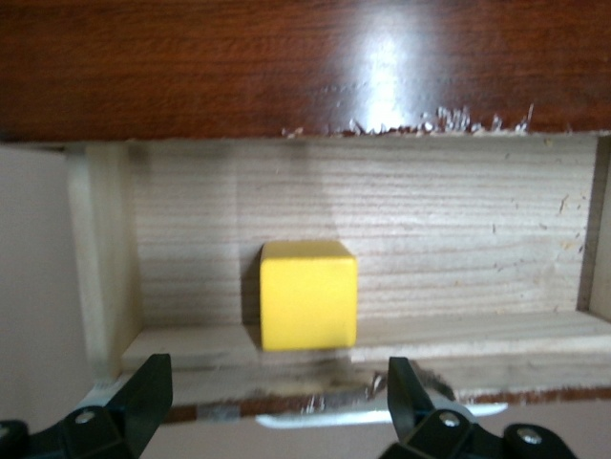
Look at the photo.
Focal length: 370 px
For alignment with the yellow block at (308, 276), how should the TCP move sideways and vertically in the tool frame in millimeters? 11 millimetres to the right; 35 millimetres up.
Teleop check — nudging the hand 40 millimetres forward, would it still be short of the yellow block at (308, 276)? Nope.
